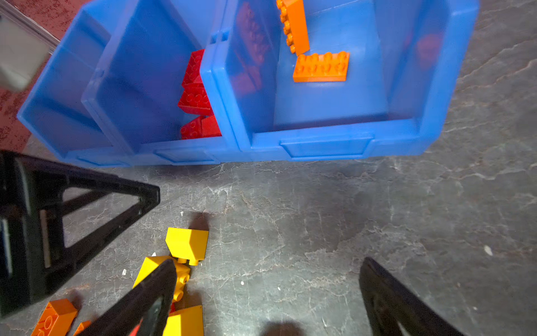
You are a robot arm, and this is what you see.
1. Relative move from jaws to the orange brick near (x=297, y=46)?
To get to the orange brick near (x=297, y=46): 4.6 cm right, 10.4 cm up and 22.2 cm forward.
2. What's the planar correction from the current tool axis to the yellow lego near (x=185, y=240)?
To center the yellow lego near (x=185, y=240) on the tool axis, the gripper moves 8.0 cm left and 6.7 cm down.
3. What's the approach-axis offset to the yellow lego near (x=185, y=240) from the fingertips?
About 7.9 cm.
